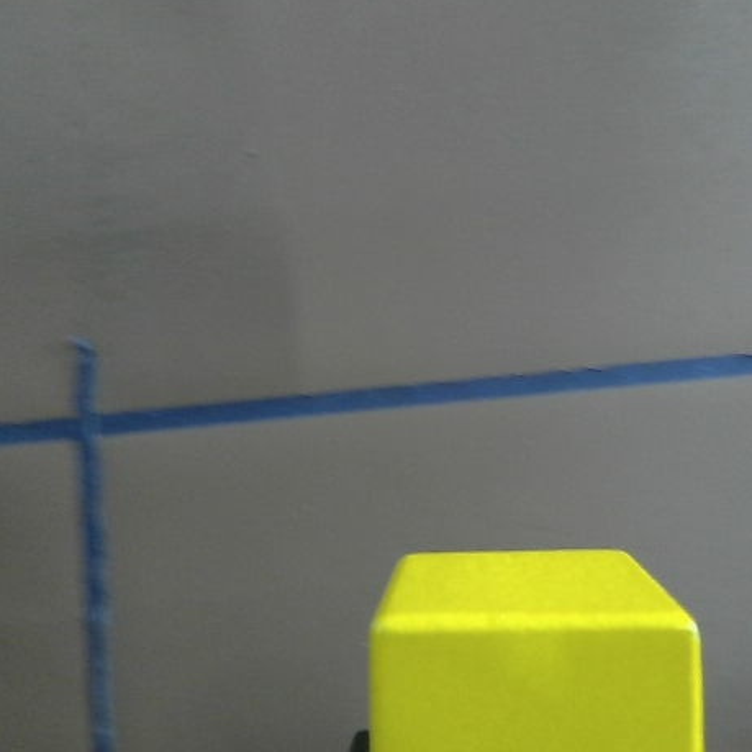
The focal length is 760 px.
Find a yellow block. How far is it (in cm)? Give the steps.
Location: (548, 649)
Endpoints: (371, 651), (698, 651)
Apparent size = 698 − 371 = 327 px
True size ≈ 4.9 cm
Distance = focal length × true size / apparent size = 760 × 4.9 / 327 = 11.4 cm
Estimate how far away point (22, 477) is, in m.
0.32
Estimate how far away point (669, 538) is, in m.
0.33
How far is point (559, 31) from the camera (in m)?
0.33
